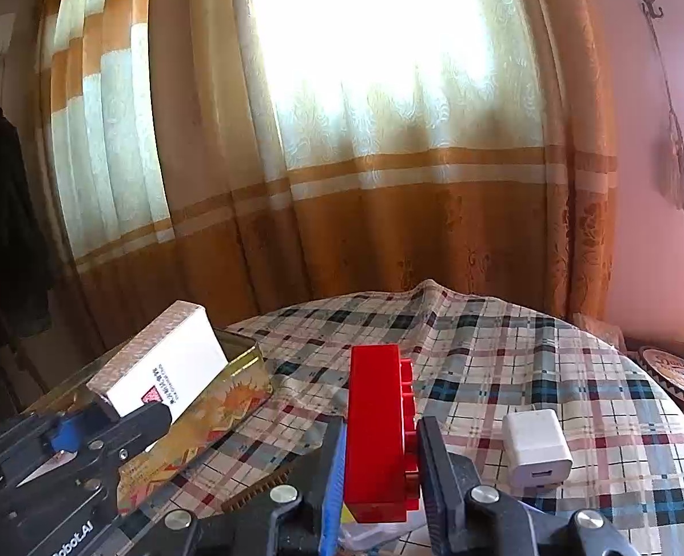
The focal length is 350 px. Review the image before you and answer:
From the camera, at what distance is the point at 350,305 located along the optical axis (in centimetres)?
45.2

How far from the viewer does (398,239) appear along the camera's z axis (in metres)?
0.686

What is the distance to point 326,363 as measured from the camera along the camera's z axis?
0.345m

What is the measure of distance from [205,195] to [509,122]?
2.179ft

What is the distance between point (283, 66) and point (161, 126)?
31.7cm

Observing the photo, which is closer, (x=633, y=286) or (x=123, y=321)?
(x=633, y=286)

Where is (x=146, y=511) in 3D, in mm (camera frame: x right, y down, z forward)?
(-154, 163, 189)

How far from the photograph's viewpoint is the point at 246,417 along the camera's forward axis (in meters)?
0.283

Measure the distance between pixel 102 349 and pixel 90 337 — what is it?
3.58 inches

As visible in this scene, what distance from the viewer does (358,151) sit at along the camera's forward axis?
2.119ft

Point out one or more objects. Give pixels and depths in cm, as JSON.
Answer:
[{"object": "red toy brick", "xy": [376, 429], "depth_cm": 10.7}, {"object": "white charger", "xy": [536, 449], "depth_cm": 15.9}]

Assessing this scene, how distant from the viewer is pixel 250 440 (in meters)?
0.254

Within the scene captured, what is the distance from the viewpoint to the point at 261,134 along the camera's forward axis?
715 mm

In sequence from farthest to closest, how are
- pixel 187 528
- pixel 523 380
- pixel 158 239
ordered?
pixel 158 239
pixel 523 380
pixel 187 528

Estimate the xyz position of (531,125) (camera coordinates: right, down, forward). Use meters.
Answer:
(0.311, -0.277, 0.502)

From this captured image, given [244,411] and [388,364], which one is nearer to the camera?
[388,364]

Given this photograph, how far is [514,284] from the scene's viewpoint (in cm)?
63.0

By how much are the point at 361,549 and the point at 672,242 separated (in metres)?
0.840
